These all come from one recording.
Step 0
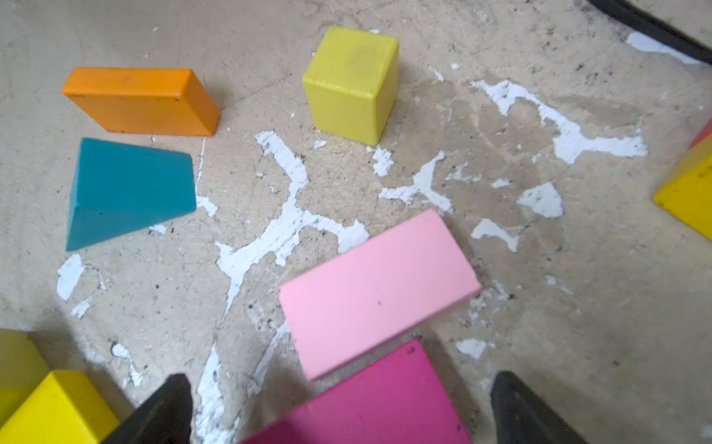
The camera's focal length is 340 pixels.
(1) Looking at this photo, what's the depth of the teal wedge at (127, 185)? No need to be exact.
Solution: 5 inches
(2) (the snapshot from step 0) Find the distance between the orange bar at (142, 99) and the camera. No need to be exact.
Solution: 5 inches
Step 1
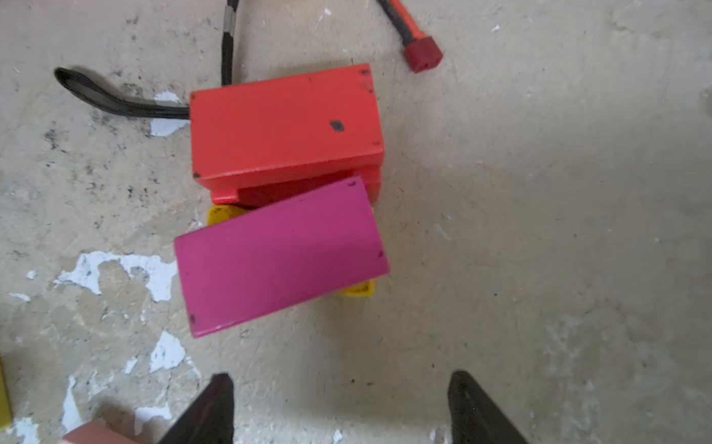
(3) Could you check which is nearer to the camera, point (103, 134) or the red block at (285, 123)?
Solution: The red block at (285, 123)
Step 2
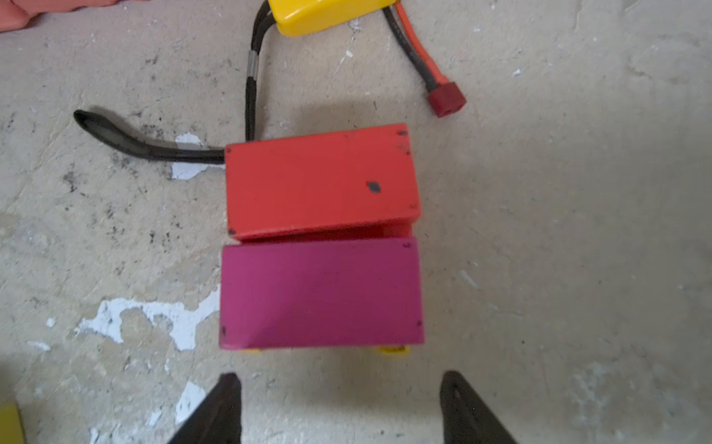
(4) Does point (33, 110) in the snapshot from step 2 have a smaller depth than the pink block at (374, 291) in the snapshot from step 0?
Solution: Nope
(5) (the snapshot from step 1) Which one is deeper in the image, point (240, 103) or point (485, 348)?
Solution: Point (485, 348)
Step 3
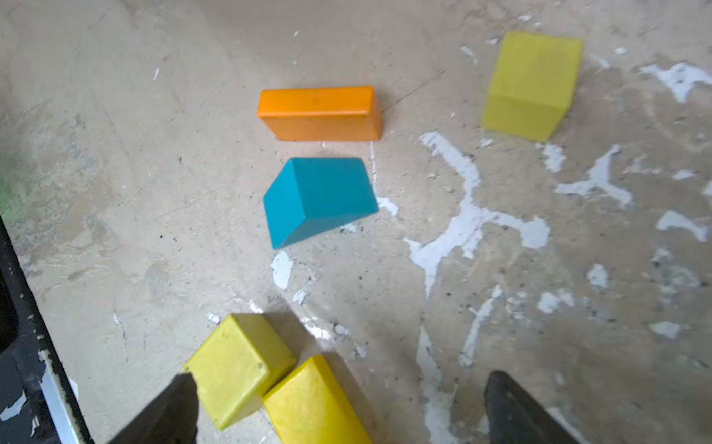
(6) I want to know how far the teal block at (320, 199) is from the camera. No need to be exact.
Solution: 6 inches
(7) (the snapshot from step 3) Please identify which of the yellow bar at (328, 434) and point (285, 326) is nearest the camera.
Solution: The yellow bar at (328, 434)
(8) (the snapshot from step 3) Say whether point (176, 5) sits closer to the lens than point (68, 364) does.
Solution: Nope
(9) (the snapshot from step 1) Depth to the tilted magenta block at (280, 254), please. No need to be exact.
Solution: 4 inches
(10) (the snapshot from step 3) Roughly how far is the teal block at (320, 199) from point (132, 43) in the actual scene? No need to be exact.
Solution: 8 inches
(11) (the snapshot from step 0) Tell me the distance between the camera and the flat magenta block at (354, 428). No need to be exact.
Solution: 4 inches
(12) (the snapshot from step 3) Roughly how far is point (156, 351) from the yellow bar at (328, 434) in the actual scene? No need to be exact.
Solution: 4 inches
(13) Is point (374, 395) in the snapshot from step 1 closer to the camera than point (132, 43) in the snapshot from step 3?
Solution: Yep
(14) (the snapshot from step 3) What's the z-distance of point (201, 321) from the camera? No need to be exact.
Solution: 7 inches
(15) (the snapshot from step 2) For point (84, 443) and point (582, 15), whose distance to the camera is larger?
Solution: Point (582, 15)
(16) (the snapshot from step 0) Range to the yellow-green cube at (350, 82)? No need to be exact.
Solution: 5 inches
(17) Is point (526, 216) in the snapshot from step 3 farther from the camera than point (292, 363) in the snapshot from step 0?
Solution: Yep
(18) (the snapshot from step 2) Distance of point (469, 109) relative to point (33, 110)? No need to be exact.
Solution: 8 inches
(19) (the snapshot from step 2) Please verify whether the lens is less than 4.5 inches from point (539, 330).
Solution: Nope
